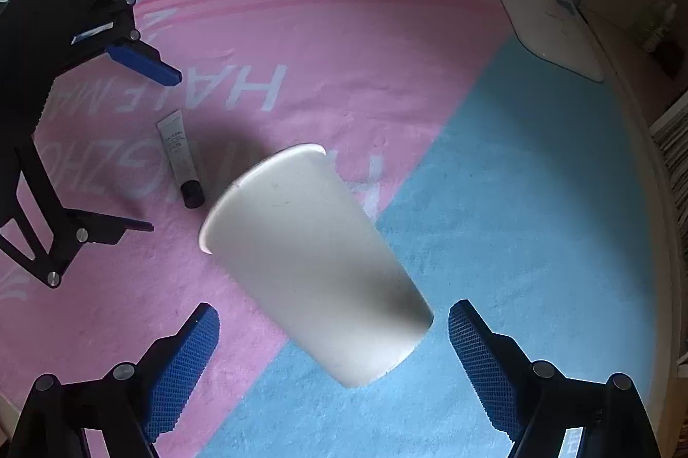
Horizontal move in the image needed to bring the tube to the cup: right.
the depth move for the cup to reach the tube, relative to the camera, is farther
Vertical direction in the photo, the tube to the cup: down.
